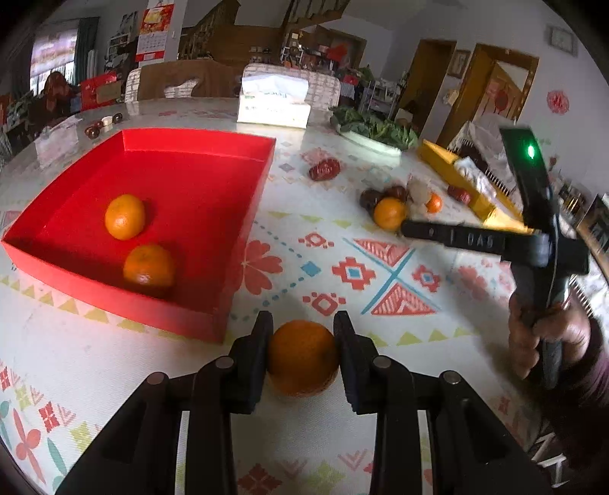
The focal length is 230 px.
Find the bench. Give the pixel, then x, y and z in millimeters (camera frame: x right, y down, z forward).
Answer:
(336, 431), at (17, 93, 98)

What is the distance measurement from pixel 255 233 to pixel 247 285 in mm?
51

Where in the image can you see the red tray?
(243, 213)

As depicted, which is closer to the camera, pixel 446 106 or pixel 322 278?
pixel 322 278

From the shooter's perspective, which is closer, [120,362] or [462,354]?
[120,362]

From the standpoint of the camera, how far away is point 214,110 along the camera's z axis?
42.9 cm

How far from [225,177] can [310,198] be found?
0.306 feet

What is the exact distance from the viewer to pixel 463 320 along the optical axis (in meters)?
0.17

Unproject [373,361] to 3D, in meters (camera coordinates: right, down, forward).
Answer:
(0.026, 0.039, 0.079)

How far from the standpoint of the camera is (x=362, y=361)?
3.14 inches

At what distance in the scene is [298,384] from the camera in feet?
0.29

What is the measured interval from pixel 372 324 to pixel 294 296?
57 mm

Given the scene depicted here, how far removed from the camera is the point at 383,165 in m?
0.38

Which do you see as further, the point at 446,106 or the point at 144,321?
the point at 446,106

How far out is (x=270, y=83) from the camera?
1.172ft

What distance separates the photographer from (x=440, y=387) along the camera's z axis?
6.1cm

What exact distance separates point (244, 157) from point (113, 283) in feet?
0.69

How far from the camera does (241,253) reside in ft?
0.50

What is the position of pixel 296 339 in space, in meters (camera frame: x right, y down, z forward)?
(-0.003, 0.036, 0.097)
